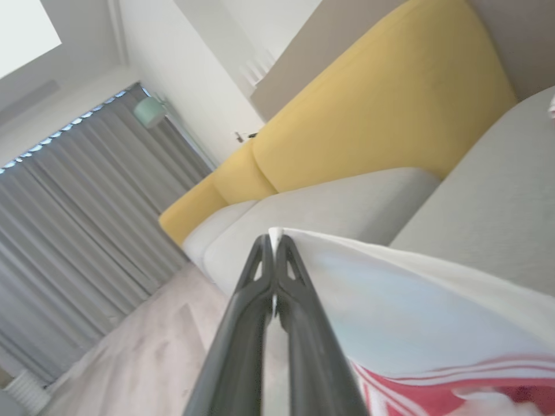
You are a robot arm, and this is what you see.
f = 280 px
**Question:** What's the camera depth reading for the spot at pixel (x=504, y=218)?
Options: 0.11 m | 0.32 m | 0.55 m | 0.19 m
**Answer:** 0.32 m

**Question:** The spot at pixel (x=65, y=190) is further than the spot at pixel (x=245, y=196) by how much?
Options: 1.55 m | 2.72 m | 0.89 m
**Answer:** 0.89 m

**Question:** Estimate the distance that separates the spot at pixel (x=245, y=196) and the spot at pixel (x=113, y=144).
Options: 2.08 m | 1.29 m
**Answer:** 2.08 m

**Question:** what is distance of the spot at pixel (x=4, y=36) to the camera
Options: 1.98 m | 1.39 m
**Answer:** 1.98 m

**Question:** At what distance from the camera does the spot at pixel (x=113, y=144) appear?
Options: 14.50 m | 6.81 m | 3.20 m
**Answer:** 3.20 m

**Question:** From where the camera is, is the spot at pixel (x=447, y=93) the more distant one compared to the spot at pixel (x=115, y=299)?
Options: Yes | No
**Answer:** No

